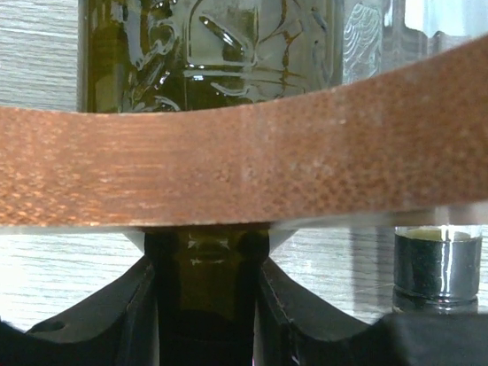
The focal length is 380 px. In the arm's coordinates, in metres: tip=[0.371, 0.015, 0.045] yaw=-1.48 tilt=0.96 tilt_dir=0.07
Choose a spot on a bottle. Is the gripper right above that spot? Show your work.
Bottle: at (189, 50)
Spot straight below the gripper: (206, 255)
Gap right in the image ≈ -0.005 m
Gap up in the image ≈ 0.055 m
Image right, in the arm's axes = (cos(yaw), sin(yaw)) = (cos(-1.48), sin(-1.48)) = (0.091, -0.996)
Image up, in the arm's axes = (-sin(yaw), cos(yaw)) = (0.996, 0.091)
Move = gap right × image right + gap up × image up = -0.005 × (0.091, -0.996) + 0.055 × (0.996, 0.091) = (0.054, 0.010) m
Target = tip + move = (0.371, 0.015) + (0.054, 0.010) = (0.425, 0.025) m
Length of the move = √(0.054² + 0.010²) = 0.055 m
Lined up (within 0.02 m)? 0.055 ≥ 0.02, so no
